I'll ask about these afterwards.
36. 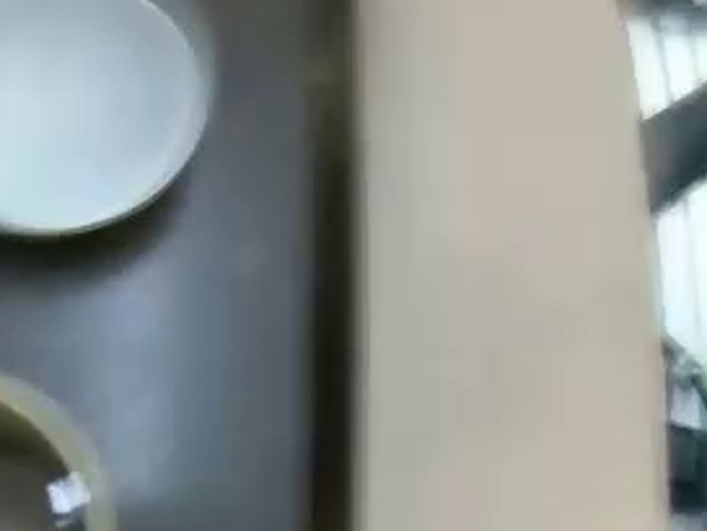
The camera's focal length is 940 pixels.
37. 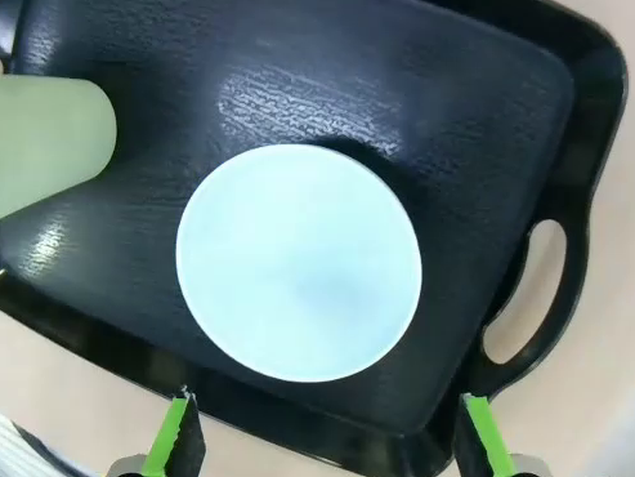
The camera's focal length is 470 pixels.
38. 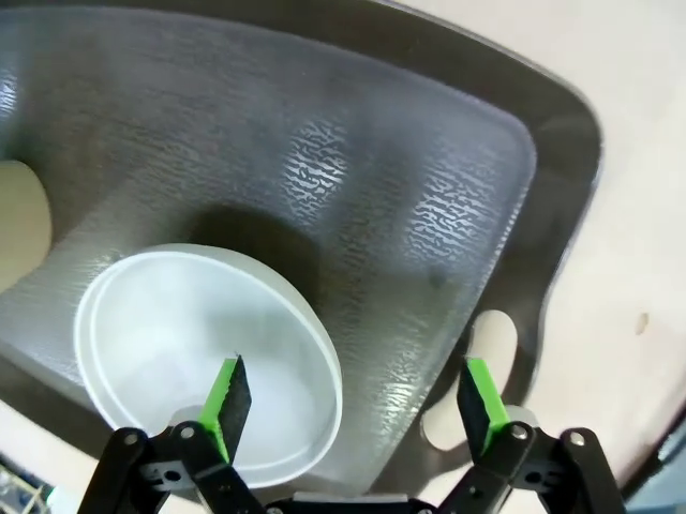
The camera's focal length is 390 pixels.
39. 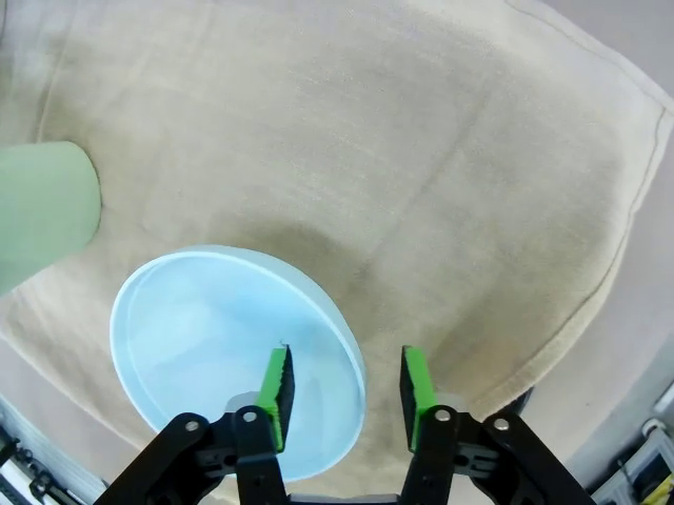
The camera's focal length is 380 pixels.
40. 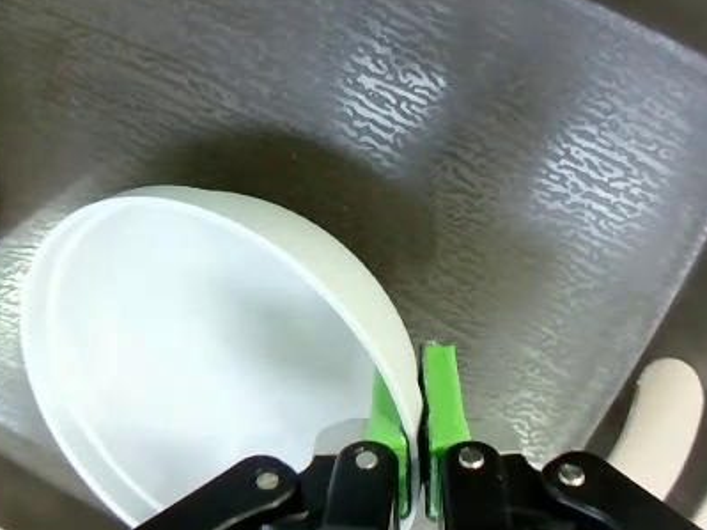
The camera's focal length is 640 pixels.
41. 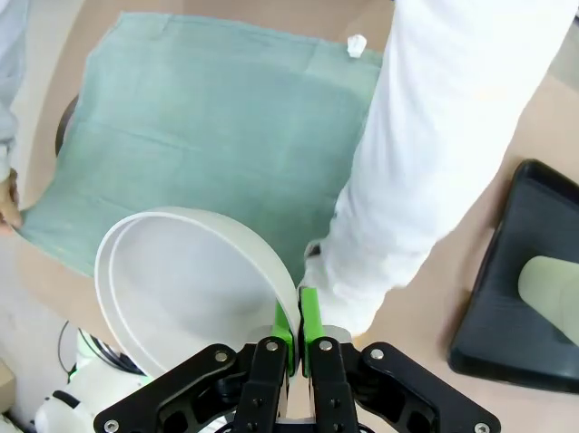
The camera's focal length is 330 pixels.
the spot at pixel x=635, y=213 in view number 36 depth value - 47cm.
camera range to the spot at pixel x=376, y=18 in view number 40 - 17cm.
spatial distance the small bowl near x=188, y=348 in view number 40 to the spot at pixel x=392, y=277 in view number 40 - 6cm.
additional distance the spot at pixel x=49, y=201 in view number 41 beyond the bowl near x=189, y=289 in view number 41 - 24cm.
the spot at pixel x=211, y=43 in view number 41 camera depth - 39cm.
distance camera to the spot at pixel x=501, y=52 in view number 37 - 21cm.
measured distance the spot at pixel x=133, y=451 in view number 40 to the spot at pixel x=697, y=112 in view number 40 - 19cm.
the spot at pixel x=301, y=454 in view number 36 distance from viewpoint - 40cm.
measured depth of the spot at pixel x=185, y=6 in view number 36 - 44cm.
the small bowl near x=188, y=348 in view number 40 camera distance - 18cm.
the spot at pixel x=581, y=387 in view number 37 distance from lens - 25cm.
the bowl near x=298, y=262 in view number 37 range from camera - 21cm.
